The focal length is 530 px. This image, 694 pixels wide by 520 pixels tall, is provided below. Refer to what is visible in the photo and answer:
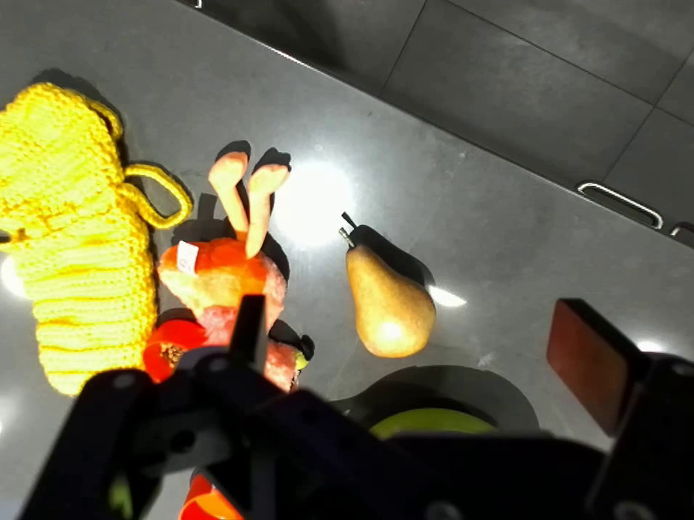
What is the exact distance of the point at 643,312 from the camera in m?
0.49

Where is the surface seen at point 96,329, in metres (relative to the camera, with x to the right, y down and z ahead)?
(-0.222, 0.062, 0.458)

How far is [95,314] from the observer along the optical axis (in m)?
0.45

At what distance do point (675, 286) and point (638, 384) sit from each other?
0.42 m

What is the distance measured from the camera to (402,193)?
17.77 inches

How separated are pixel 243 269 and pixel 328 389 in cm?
16.9

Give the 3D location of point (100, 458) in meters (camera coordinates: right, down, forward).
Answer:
(-0.040, 0.032, 0.083)

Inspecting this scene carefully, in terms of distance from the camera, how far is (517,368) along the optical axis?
513mm

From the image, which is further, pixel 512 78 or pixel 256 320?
pixel 512 78

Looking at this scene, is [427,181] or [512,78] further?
[512,78]

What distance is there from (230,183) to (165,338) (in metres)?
0.16

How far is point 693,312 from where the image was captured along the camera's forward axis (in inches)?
19.39

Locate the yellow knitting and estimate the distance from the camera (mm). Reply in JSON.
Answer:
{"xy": [82, 274], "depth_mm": 446}

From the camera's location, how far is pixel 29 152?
0.42m

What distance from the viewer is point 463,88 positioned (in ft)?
4.34

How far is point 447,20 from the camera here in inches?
49.75

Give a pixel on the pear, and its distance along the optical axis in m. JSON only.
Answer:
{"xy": [390, 306], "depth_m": 0.424}

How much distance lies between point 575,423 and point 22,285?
550 mm

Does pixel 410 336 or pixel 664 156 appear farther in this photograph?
pixel 664 156
